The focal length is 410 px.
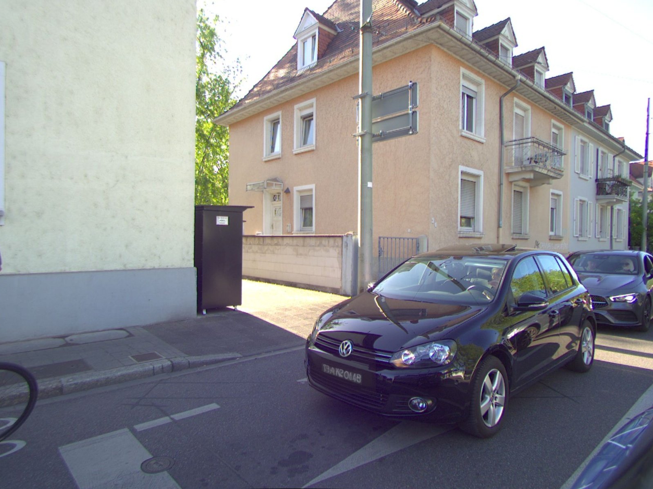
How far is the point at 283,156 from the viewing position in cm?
1739

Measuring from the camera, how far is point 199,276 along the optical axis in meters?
7.30

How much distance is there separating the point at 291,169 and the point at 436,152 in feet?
21.5

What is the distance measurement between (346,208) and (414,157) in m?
3.14

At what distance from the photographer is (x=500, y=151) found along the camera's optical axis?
15.5 meters

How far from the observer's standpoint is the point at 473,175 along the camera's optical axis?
47.7 feet

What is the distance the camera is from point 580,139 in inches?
862

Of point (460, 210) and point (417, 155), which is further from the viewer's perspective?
point (460, 210)

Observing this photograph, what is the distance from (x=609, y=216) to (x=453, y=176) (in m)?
18.6

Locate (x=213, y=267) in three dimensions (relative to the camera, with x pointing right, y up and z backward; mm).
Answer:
(-2101, -417, -7347)

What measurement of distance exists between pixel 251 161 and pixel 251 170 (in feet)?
1.50

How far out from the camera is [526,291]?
458 centimetres

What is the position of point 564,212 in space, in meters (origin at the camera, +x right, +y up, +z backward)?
(11.47, 1.49, -20.57)

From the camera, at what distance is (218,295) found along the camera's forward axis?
24.2ft

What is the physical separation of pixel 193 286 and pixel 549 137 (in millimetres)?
18034

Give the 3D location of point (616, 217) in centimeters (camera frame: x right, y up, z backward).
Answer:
(1824, 167, -2715)

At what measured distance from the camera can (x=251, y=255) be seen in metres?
13.2

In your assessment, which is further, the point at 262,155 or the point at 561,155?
the point at 561,155

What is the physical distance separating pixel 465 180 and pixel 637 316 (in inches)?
297

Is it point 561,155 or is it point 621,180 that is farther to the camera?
point 621,180

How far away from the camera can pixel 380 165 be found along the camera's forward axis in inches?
539

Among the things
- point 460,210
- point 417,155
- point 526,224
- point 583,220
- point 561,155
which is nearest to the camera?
point 417,155

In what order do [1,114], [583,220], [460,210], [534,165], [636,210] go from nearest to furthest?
[1,114]
[460,210]
[534,165]
[583,220]
[636,210]
